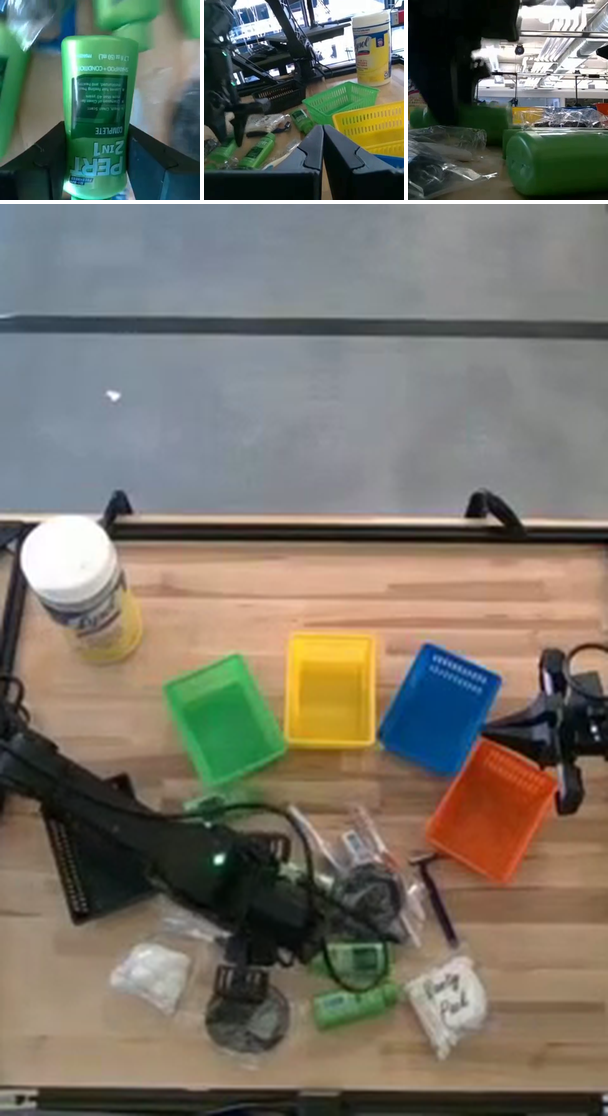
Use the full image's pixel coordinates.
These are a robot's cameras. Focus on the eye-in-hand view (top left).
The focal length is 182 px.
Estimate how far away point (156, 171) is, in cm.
6.3
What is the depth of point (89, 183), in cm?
7.9
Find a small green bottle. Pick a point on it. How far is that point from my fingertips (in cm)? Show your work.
Where the fingertips would meet: at (93, 133), depth ~ 11.0 cm
Small green bottle: at (98, 100), depth ~ 7.5 cm
Ahead = object depth - fingertip depth = 7.5 - 11.0 = -3.5 cm
Right of the fingertips ~ -0.1 cm
Down from the fingertips ~ -2.0 cm
Straight-line distance = sqrt(ahead**2 + right**2 + down**2) = sqrt((-3.5)**2 + (-0.1)**2 + (-2.0)**2) = 4.0 cm
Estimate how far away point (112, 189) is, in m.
0.08
